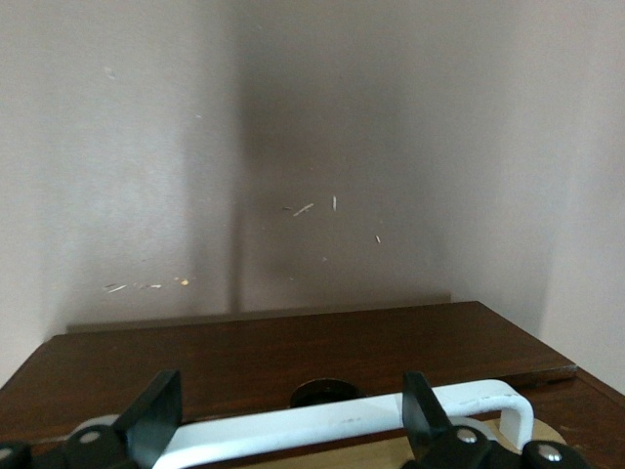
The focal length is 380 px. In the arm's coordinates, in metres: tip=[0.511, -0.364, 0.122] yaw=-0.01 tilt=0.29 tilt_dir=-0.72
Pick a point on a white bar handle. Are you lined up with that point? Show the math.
White bar handle: at (332, 426)
Spot straight below the gripper: (291, 381)
Gap right in the image ≈ 0.011 m
Gap up in the image ≈ -0.002 m
Image right, in the arm's axes = (cos(yaw), sin(yaw)) = (cos(-0.01), sin(-0.01)) = (1.000, -0.010)
Image up, in the arm's axes = (-sin(yaw), cos(yaw)) = (0.010, 1.000)
Move = gap right · image right + gap up · image up = 0.011 · (1.000, -0.010) + (-0.002) · (0.010, 1.000) = (0.011, -0.002) m
New position = tip + move = (0.511, -0.364) + (0.011, -0.002) = (0.522, -0.366) m
Distance to move = √(0.011² + (-0.002)²) = 0.011 m
Lined up (within 0.02 m)? 0.011 < 0.02, so yes
